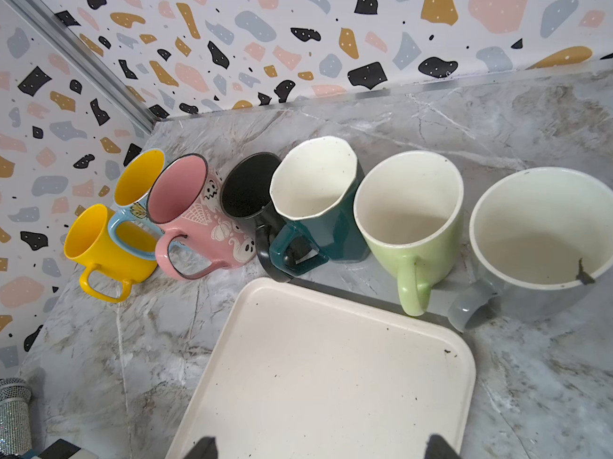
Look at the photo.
Would it be false to say the light green mug at column 407, row 205 is to the left of the pink mug at column 184, row 224 from the camera's view?
yes
On a round trip from its current spot to the light green mug at column 407, row 205 and back, does the gripper's outbound leg head left in the camera view?
no
Pushing it away from the image centre, which direction does the pink mug at column 184, row 224 go: right or left?
left
